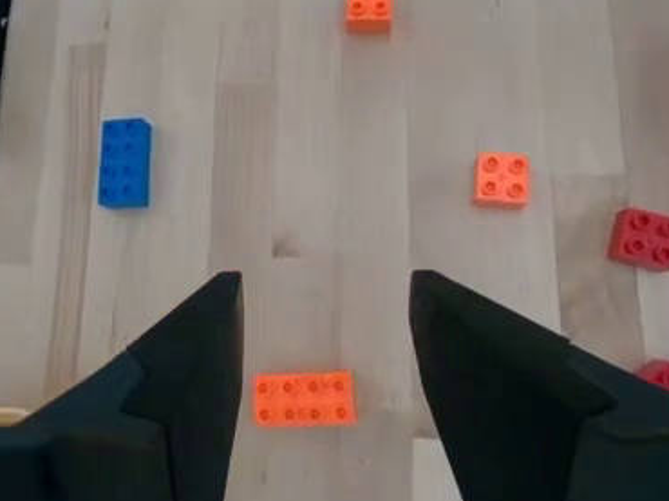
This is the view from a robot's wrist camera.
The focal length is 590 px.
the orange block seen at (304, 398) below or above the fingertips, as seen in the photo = below
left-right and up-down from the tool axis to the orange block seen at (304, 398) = 1 cm right, 19 cm down
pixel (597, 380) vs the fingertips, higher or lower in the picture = lower
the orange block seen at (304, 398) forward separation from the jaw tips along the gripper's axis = 21 cm
